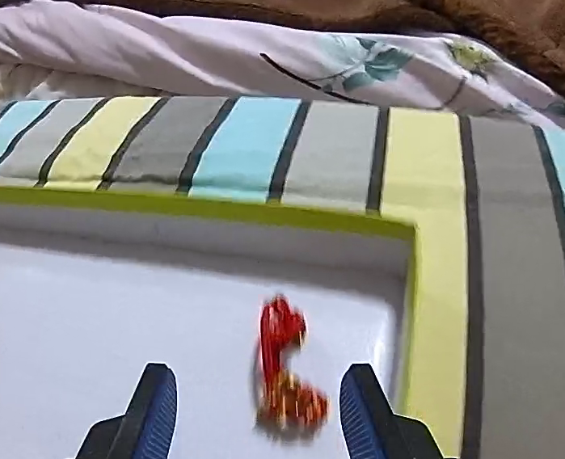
Determine whether the spot at (x=25, y=145) is positioned farther from the camera than the spot at (x=224, y=251). Yes
How far is the spot at (x=70, y=6) from me, looking through this camera? (in cm) Reply in plain English. Around 57.3 centimeters.
distance camera the spot at (x=242, y=113)
(in cm) Reply in plain English. 31.8 centimeters, roughly.
